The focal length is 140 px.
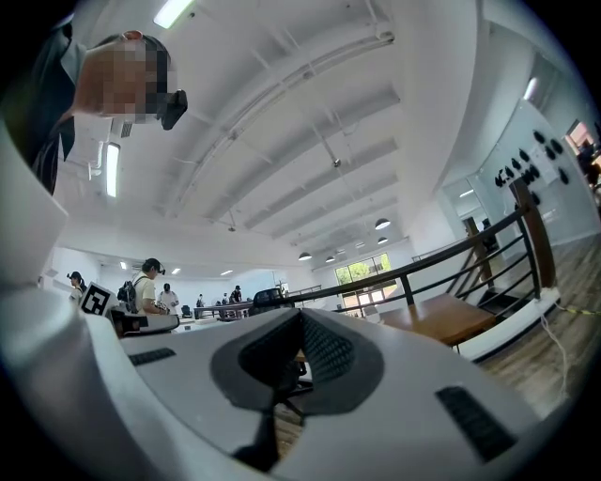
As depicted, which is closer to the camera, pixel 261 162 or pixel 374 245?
pixel 261 162

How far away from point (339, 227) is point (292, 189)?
3.06 meters

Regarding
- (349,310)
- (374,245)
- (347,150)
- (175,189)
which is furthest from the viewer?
(374,245)

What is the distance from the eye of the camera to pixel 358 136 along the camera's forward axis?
2751 millimetres

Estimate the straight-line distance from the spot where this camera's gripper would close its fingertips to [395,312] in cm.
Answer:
111.4

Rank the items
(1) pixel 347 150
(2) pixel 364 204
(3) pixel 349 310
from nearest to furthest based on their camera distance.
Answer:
1. (3) pixel 349 310
2. (1) pixel 347 150
3. (2) pixel 364 204

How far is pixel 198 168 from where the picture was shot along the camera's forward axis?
7.055 ft

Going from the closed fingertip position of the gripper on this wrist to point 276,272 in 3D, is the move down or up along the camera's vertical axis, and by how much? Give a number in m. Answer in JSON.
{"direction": "down", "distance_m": 1.559}

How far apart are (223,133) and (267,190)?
2123mm

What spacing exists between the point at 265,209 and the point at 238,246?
1.72 m

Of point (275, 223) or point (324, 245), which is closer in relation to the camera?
point (275, 223)

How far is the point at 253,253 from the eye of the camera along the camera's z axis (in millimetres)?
5399

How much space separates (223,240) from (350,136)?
493.8 centimetres

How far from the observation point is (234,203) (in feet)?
11.86

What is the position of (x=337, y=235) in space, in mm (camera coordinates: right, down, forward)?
(1849, -76, 6754)

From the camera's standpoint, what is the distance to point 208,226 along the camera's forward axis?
4300 millimetres

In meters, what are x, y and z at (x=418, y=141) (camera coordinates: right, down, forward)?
(2.496, -2.013, 2.098)

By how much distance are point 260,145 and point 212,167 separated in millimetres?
1045

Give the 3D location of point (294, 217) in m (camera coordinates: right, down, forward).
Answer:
(-0.216, -0.780, 5.608)

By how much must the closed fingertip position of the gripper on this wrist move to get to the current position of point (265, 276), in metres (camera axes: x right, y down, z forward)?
(-1.539, 1.733, 5.989)

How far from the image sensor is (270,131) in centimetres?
225.2

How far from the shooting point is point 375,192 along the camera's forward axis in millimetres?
4555

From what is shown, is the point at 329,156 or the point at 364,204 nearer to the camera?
the point at 329,156

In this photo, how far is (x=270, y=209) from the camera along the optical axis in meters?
4.80

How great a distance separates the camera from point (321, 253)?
22.904 ft

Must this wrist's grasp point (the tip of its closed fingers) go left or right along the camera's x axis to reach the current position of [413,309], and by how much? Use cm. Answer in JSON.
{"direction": "right", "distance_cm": 77.3}

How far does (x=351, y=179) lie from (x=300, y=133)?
2.32 metres
